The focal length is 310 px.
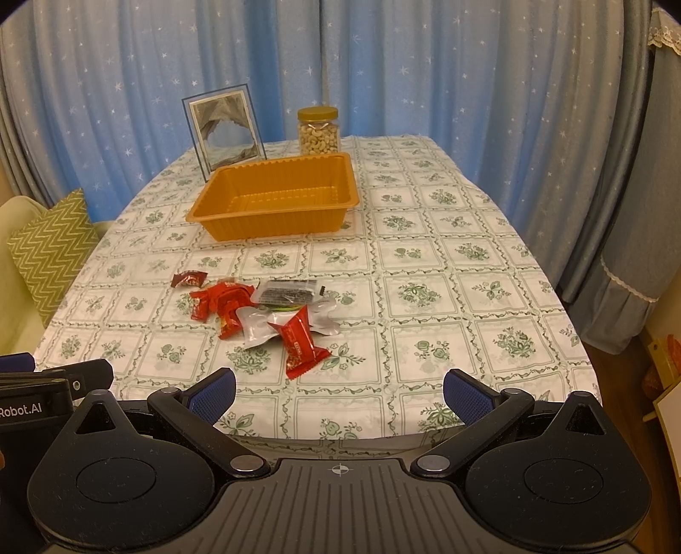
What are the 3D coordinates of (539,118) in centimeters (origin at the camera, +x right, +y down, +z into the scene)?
(73.3, -64.9, 86.8)

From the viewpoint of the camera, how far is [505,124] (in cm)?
85.9

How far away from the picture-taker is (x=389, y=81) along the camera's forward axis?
32.31 inches

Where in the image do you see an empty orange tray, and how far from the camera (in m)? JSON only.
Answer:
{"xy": [272, 200], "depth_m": 0.603}

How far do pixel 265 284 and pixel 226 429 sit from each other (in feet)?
0.619

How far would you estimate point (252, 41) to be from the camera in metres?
0.731

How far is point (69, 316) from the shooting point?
39.3 centimetres

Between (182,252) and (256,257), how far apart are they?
147mm

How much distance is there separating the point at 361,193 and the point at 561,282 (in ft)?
4.333

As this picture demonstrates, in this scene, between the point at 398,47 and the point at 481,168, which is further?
the point at 481,168

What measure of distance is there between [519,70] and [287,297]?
1.007m

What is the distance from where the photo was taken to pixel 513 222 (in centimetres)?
122.5

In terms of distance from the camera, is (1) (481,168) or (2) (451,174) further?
(1) (481,168)

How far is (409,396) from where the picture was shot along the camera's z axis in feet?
0.965

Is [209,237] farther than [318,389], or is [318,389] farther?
[209,237]

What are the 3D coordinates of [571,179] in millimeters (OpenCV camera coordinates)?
(978, -488, 1017)

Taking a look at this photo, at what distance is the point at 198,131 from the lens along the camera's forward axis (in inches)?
24.44

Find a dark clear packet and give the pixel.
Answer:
[287,293]

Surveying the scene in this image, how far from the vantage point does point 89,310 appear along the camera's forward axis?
15.91 inches

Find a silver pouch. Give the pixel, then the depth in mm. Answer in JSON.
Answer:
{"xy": [272, 320], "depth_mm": 351}
